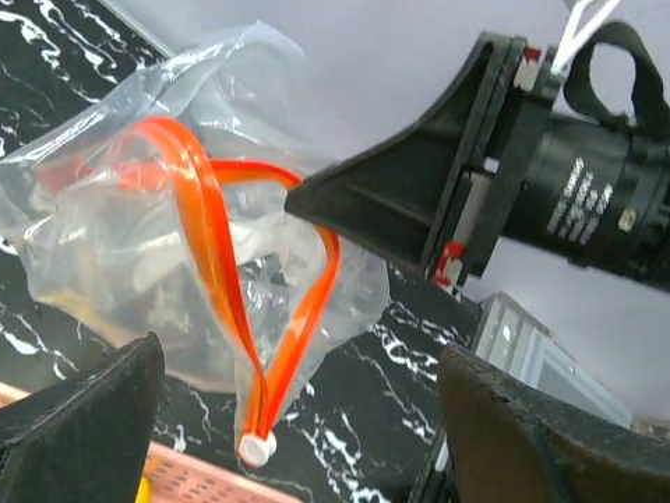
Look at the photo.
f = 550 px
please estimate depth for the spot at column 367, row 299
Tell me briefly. Approximately 28.5 centimetres.
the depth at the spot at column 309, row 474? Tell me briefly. Looks like 44.9 centimetres.
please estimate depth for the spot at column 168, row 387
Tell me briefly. Somewhere near 42.5 centimetres.
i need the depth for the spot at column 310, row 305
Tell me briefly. 25.1 centimetres.
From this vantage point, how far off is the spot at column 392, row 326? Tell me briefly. 58.4 centimetres or so.
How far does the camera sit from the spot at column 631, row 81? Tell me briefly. 49.7 centimetres from the camera.
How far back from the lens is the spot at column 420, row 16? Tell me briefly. The spot at column 420, row 16 sits about 54.0 centimetres away.
